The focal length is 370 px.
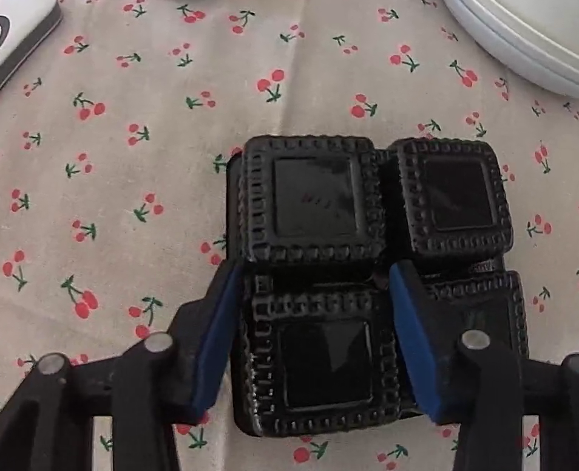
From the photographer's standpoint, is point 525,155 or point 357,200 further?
point 525,155

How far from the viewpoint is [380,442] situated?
0.427ft

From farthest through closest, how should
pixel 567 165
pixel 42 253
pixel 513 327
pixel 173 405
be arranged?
pixel 567 165 > pixel 42 253 > pixel 513 327 > pixel 173 405

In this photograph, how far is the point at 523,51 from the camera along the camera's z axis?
0.149 metres

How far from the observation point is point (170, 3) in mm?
168

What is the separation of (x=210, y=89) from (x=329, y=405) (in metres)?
0.136

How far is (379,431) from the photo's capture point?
5.17 inches

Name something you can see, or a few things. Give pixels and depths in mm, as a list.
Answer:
- cherry-print tablecloth (88, 190): 141 mm
- black plastic tray (313, 208): 114 mm

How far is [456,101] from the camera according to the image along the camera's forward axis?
168 mm

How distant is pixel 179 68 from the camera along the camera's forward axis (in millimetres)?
159

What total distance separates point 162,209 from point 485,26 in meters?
0.183

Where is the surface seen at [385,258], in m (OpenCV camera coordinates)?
(0.031, 0.008, 0.121)

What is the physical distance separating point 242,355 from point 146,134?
101mm

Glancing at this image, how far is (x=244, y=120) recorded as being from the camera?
15.5 cm

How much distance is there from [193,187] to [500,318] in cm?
12.5

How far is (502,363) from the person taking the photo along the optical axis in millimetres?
68

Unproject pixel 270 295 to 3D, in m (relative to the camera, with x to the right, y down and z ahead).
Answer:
(-0.006, 0.017, 0.108)

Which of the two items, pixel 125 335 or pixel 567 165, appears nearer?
pixel 125 335
